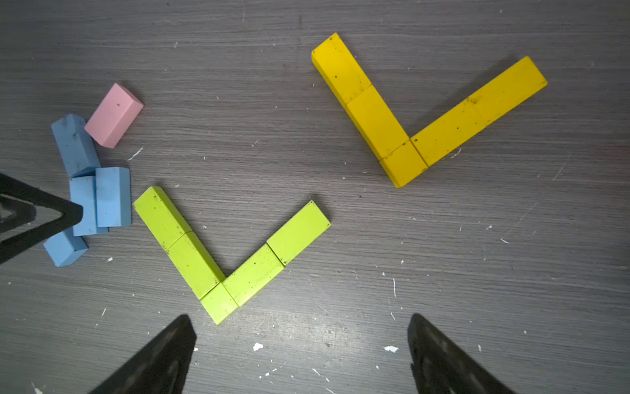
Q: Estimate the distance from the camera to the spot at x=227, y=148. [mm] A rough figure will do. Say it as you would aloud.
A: two hundred forty-two millimetres
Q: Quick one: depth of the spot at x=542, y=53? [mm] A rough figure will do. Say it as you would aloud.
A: two hundred five millimetres
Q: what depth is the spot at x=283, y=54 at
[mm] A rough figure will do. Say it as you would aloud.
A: two hundred thirty-five millimetres
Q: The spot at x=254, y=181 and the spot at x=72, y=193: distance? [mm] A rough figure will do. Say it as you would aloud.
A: two hundred three millimetres
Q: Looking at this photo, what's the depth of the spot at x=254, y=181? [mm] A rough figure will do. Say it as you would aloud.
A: two hundred thirty-eight millimetres
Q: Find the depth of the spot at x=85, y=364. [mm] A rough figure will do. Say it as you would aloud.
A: two hundred sixty millimetres
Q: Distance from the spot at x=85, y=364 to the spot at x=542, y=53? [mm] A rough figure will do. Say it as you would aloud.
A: five hundred seventy-six millimetres
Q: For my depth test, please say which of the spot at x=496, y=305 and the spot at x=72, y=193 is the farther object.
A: the spot at x=72, y=193
